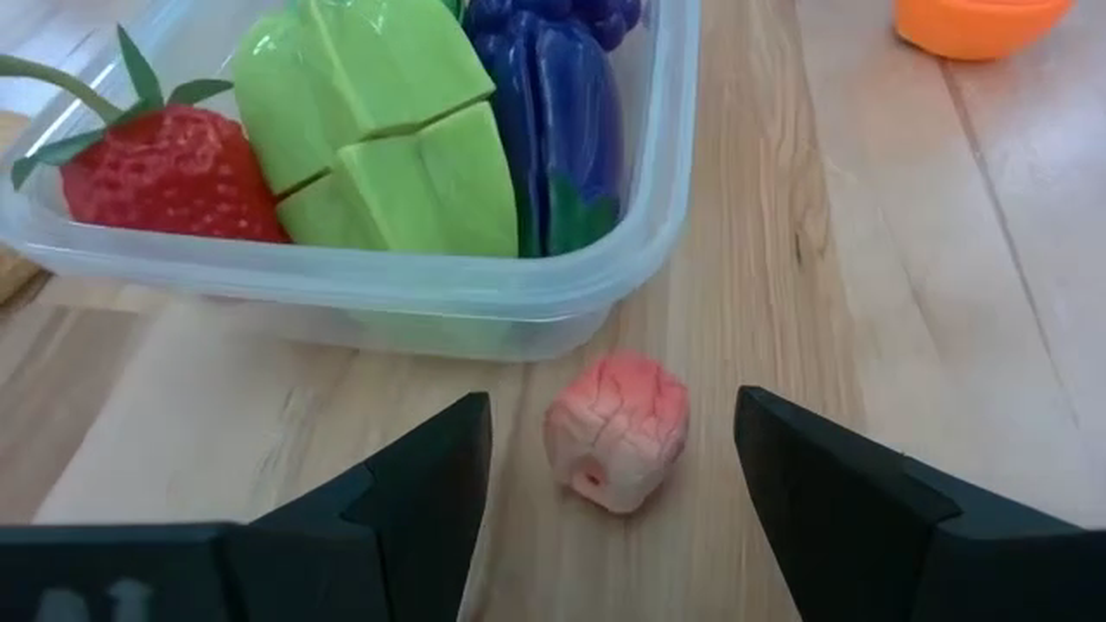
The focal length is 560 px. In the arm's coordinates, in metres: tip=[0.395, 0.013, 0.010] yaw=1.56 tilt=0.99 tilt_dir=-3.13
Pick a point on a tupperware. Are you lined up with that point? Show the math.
Tupperware: at (521, 294)
Spot straight below the gripper: (610, 414)
Error right in the picture ≈ -0.014 m
Error up in the picture ≈ 0.001 m
Picture right, in the arm's axes = (cos(yaw), sin(yaw)) = (cos(1.56), sin(1.56)) = (0.011, 1.000)
Picture up, in the arm's axes = (-sin(yaw), cos(yaw)) = (-1.000, 0.011)
Move = error right * picture right + error up * picture up = -0.014 * (0.011, 1.000) + 0.001 * (-1.000, 0.011) = (-0.001, -0.014) m
Goal = tip + move = (0.395, 0.013) + (-0.001, -0.014) = (0.394, -0.001) m
Length of the move = sqrt((-0.001)^2 + (-0.014)^2) = 0.014 m
Lined up (within 0.02 m)? 0.014 < 0.02, so yes
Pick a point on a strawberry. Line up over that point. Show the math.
Strawberry: at (165, 173)
Spot straight below the gripper: (610, 414)
Error right in the picture ≈ -0.076 m
Error up in the picture ≈ 0.025 m
Picture right, in the arm's axes = (cos(yaw), sin(yaw)) = (cos(1.56), sin(1.56)) = (0.011, 1.000)
Picture up, in the arm's axes = (-sin(yaw), cos(yaw)) = (-1.000, 0.011)
Move = error right * picture right + error up * picture up = -0.076 * (0.011, 1.000) + 0.025 * (-1.000, 0.011) = (-0.026, -0.076) m
Goal = tip + move = (0.395, 0.013) + (-0.026, -0.076) = (0.369, -0.063) m
Length of the move = sqrt((-0.026)^2 + (-0.076)^2) = 0.080 m
Lined up before the move (within 0.02 m)? 0.080 >= 0.02, so no
